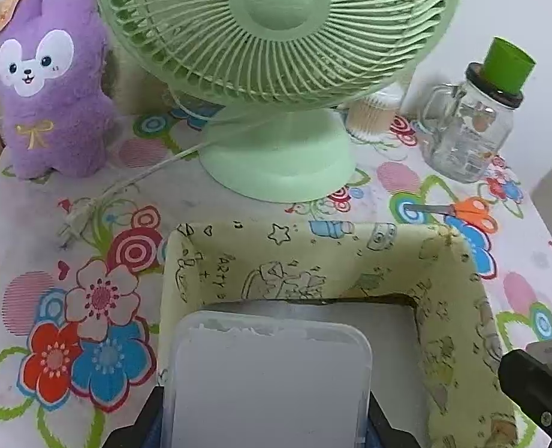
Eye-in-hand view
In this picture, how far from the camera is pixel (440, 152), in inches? 16.4 inches
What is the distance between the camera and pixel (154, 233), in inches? 12.9 inches
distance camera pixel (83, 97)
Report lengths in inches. 12.5 inches
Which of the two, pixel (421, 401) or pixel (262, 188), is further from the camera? Pixel (262, 188)
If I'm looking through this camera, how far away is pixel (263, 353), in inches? 3.7 inches
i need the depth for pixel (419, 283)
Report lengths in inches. 10.7 inches
